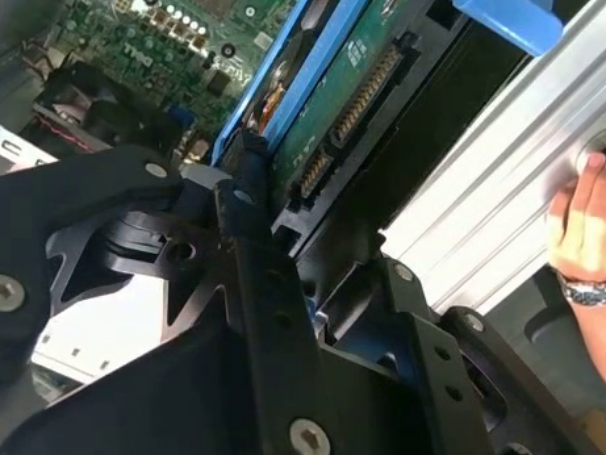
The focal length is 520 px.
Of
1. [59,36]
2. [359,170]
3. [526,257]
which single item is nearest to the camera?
[359,170]

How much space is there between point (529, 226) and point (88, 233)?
1.818 ft

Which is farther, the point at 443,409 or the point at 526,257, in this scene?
the point at 526,257

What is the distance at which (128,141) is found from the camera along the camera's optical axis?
349 millimetres

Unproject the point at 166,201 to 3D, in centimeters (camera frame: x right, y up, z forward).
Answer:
(-3.0, 0.6, 11.1)

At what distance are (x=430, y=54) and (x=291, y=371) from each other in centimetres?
7.4

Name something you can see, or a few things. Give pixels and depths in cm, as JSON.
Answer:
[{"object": "disk", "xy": [349, 84], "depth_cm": 12.4}]

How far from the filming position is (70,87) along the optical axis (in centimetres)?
35.3

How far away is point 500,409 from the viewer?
0.106 metres

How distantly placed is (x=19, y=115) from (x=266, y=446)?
327mm

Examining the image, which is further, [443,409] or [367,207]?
[367,207]

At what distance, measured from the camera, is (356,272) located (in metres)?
0.132

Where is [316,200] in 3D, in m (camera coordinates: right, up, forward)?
(0.003, 0.007, 0.128)

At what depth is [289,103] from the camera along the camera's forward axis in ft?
0.490

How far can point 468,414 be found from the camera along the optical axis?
8.5 centimetres

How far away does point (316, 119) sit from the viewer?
0.134 metres

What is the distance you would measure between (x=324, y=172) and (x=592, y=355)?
68.3 centimetres

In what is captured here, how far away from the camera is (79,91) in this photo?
1.173 feet
